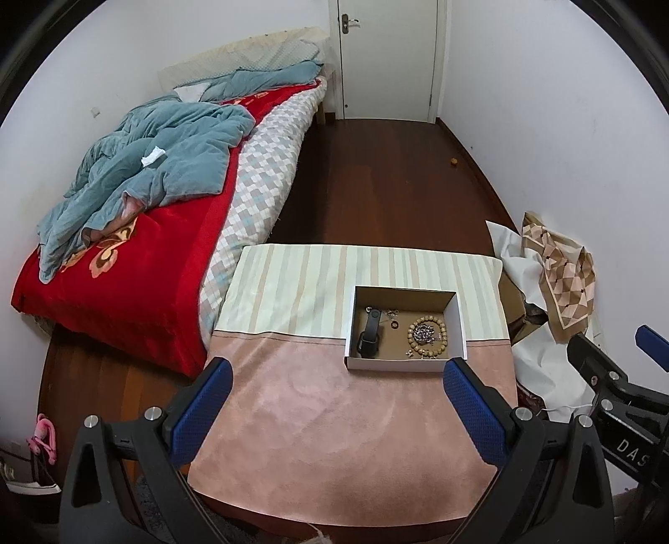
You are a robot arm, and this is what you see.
Tell me the distance between the camera and the spot at 460,406.
about 3.6 inches
Which is closest to the camera between the spot at 428,81 and the spot at 460,224?
the spot at 460,224
What depth does the camera see the spot at 428,79 at?
about 62.0 inches
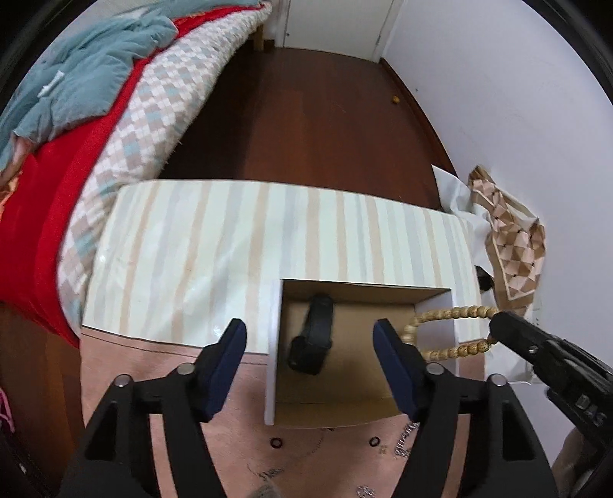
Tell me the distance between the camera and the spot at 372,149.
about 39.2 inches
Which is closest to the camera between the spot at 185,309 and the spot at 348,176?
the spot at 185,309
What depth does the camera see the spot at 266,275 at?
about 10.0 inches
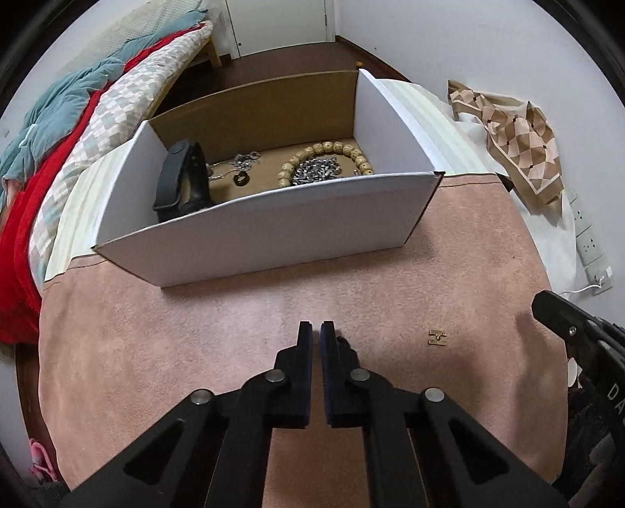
Tell me the distance between the camera and the spot at 363,197.
about 3.8 inches
Which is closest to the camera between the spot at 475,146 and the spot at 336,382?
the spot at 336,382
What depth does the camera see the spot at 275,223 at?
about 4.1 inches
